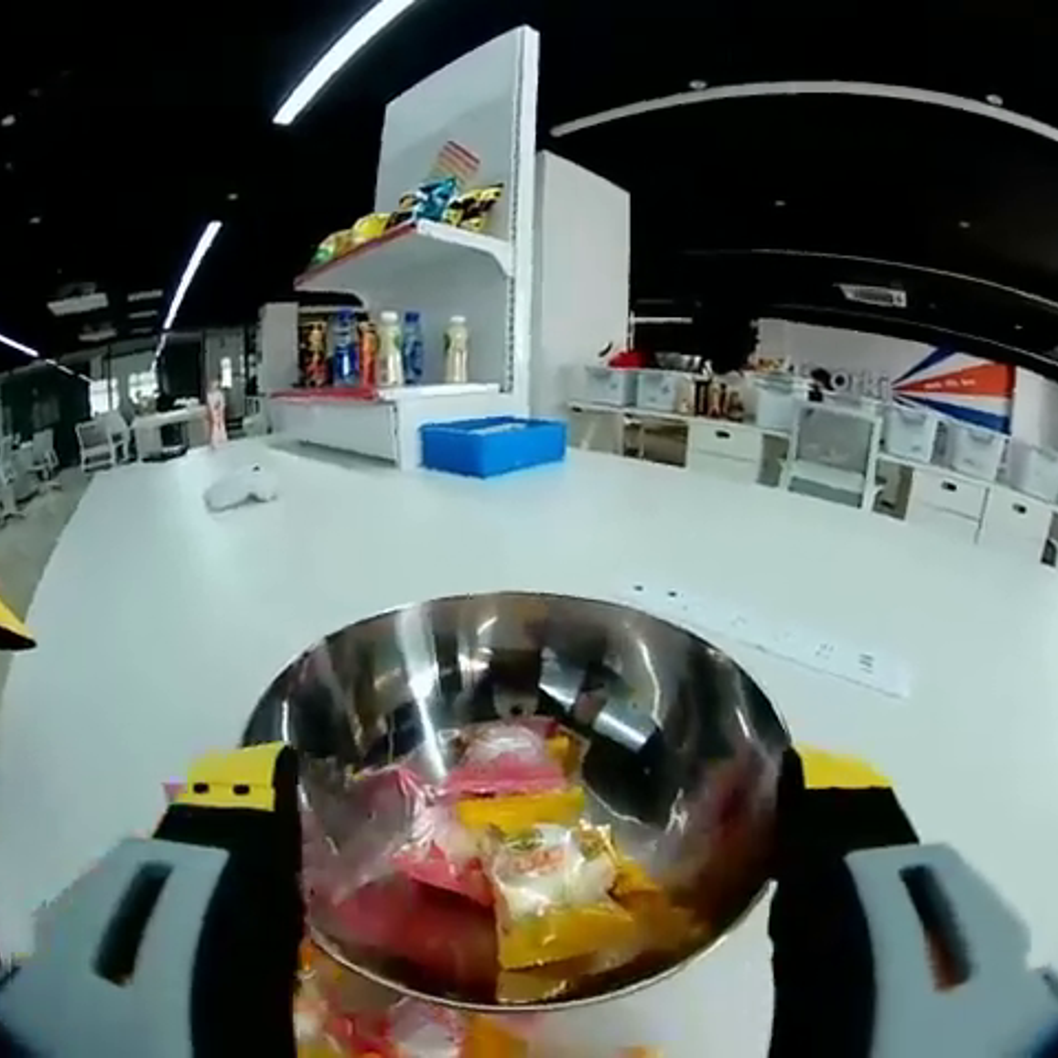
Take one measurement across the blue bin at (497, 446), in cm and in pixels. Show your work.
True size: about 30.9 cm
Edge pixels: (422, 447), (565, 447)
Size in the image = 565 - 422 = 143 px
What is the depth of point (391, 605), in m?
0.408
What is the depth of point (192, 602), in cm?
38.0
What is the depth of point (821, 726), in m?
0.243
